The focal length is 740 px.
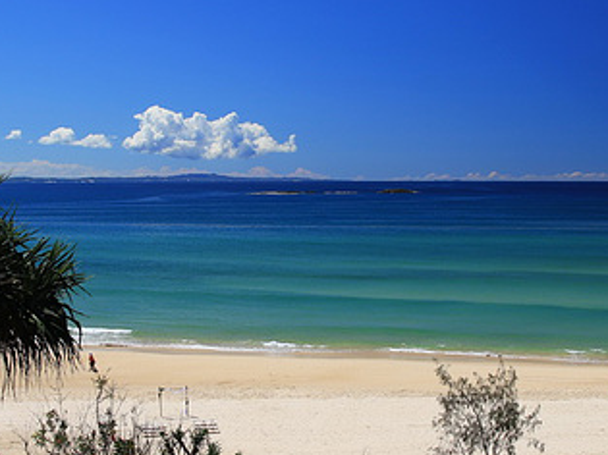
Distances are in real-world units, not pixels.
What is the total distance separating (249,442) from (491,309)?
80.9 ft

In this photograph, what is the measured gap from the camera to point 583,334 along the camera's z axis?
3363 centimetres

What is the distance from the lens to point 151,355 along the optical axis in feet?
102

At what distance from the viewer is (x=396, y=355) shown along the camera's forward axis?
101 ft

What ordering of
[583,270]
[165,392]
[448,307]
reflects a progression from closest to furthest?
[165,392] → [448,307] → [583,270]

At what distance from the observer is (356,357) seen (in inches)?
1204

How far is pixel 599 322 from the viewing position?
36071mm

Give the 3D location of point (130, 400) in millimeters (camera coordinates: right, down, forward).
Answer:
(-5453, 5500, 23815)

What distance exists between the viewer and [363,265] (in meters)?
61.0

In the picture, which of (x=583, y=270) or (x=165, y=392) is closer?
(x=165, y=392)

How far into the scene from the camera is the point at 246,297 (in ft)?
151

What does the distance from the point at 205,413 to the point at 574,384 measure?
12.7 m

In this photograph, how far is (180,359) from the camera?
99.4 ft

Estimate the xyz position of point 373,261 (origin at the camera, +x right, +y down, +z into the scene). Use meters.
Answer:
(6.10, 2.98, 63.56)

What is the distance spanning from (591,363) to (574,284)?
21.5m

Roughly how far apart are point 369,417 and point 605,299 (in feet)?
87.8

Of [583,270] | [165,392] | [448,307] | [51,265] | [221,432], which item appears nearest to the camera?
[51,265]

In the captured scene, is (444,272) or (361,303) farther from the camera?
(444,272)

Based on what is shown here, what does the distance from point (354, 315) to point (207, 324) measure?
306 inches

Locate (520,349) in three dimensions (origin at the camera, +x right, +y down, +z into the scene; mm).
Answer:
(9448, 5369, 31278)

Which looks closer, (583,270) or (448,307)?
(448,307)

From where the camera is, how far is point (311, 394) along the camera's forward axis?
24.6 m

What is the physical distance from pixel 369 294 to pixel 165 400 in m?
24.3
